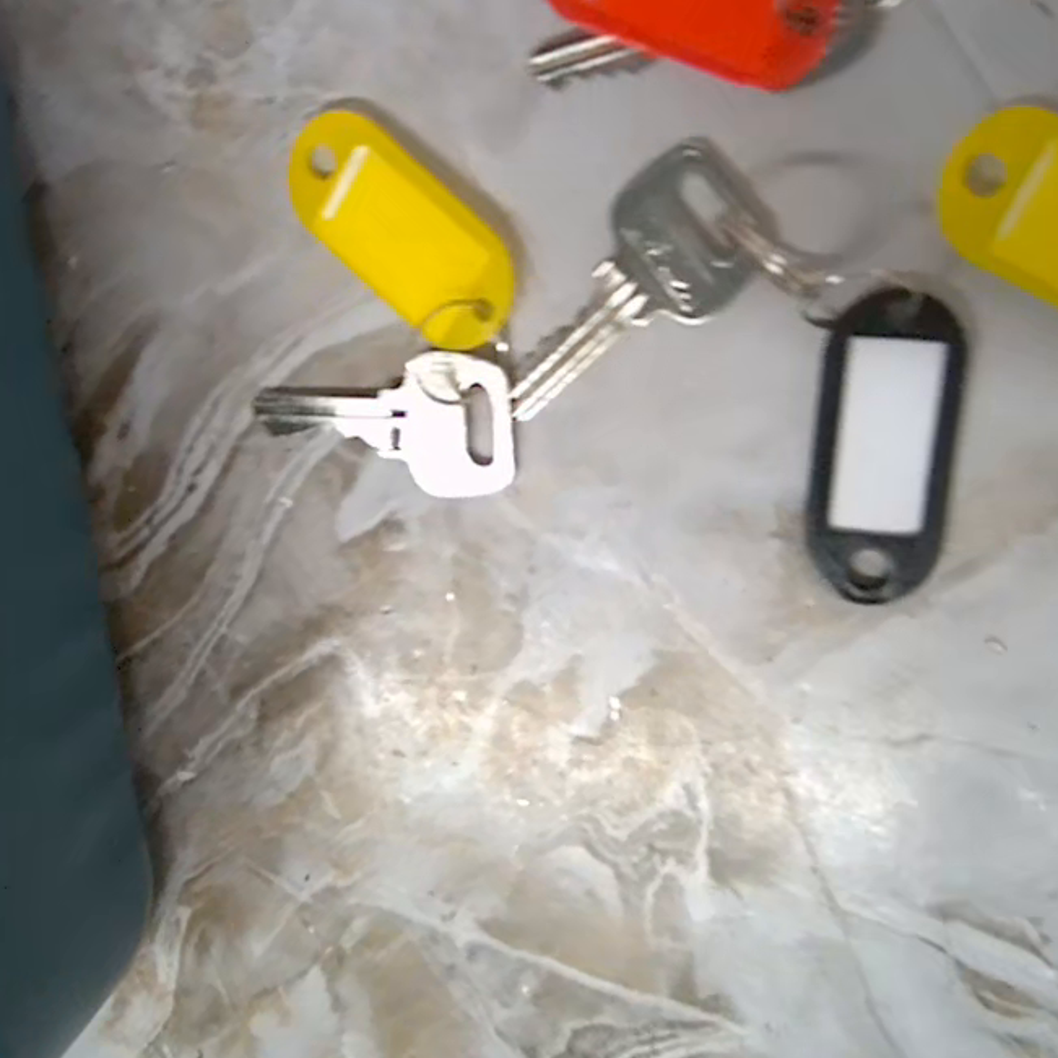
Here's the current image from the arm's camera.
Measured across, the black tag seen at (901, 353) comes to 0.9 inches.
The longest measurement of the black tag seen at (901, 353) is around 1.9 inches.
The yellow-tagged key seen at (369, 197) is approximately 0.9 inches in width.
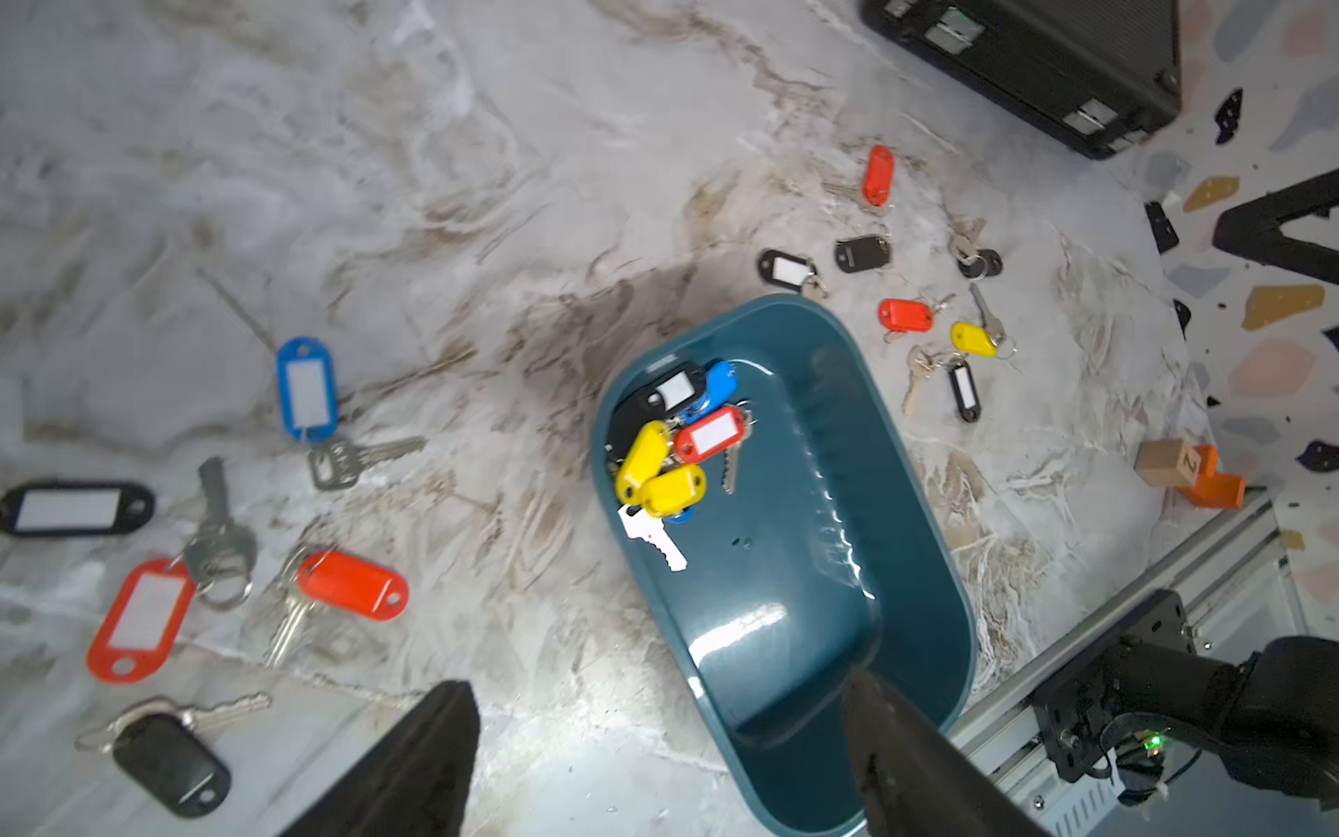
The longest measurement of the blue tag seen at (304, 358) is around 1.9 inches.
